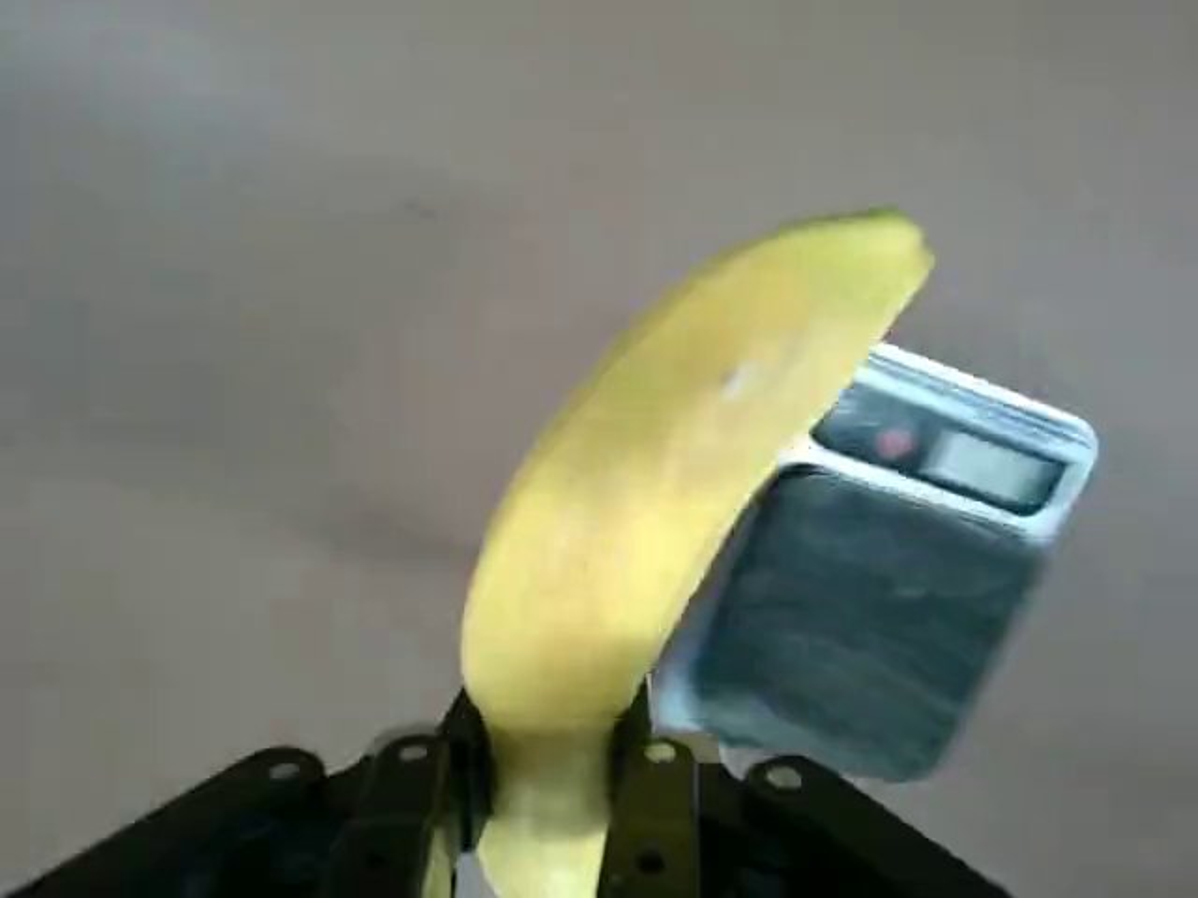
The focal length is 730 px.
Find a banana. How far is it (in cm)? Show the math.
Pixel: (622, 504)
Edge pixels: (494, 795), (801, 225)
Size in the image = sqrt((801 - 494)^2 + (795 - 225)^2) = 647 px
Real size: about 10.7 cm
Depth = focal length * real size / size in the image = 730 * 10.7 / 647 = 12.1 cm
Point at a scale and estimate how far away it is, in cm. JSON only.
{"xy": [854, 608], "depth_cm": 34.0}
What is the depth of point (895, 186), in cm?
30.7
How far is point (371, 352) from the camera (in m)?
0.304
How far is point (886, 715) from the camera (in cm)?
36.2
